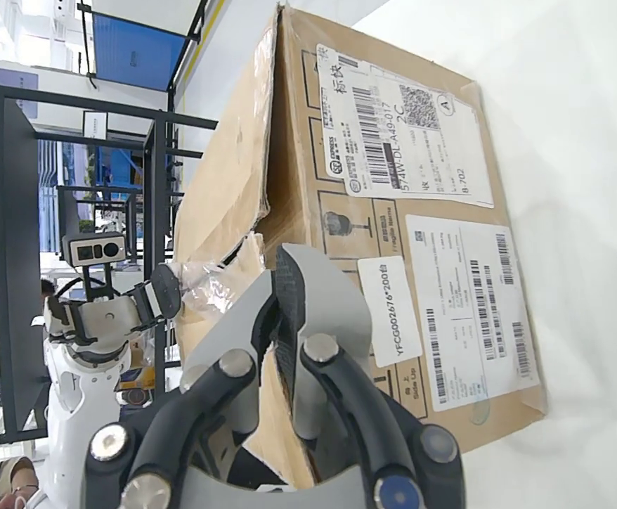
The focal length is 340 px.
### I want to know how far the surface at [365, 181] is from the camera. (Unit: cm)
It's about 18.0 cm away.

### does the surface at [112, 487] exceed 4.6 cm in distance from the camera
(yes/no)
Yes

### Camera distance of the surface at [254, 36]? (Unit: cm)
It's roughly 209.1 cm from the lens.

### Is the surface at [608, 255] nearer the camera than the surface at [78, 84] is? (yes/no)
Yes

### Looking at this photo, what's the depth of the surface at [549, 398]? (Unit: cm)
The surface at [549, 398] sits about 21.7 cm away.

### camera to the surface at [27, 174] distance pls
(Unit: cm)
About 82.9 cm.

